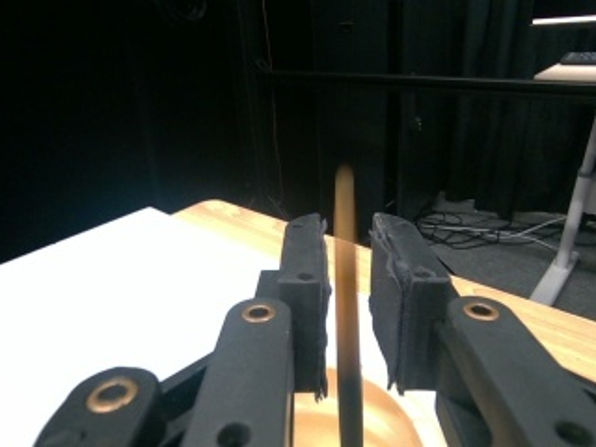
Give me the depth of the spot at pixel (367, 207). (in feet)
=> 5.0
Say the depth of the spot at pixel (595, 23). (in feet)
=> 3.8
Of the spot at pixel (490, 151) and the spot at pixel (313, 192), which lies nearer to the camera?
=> spot at pixel (313, 192)
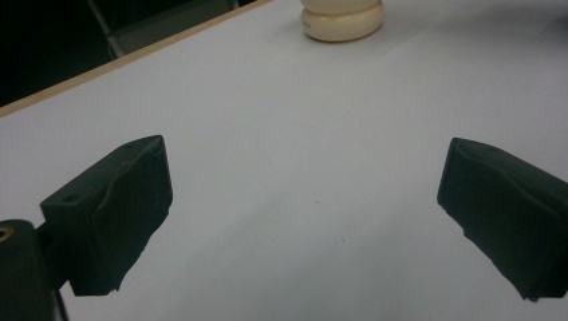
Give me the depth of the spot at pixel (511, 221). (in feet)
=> 0.2
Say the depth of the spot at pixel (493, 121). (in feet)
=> 0.7
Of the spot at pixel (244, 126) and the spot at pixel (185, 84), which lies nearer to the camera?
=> spot at pixel (244, 126)
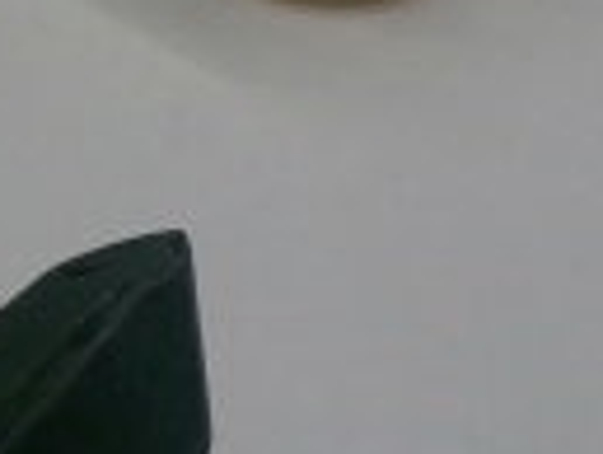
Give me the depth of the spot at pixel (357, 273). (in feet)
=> 0.8
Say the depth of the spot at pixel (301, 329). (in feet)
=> 0.7
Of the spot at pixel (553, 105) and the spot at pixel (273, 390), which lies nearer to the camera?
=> spot at pixel (273, 390)
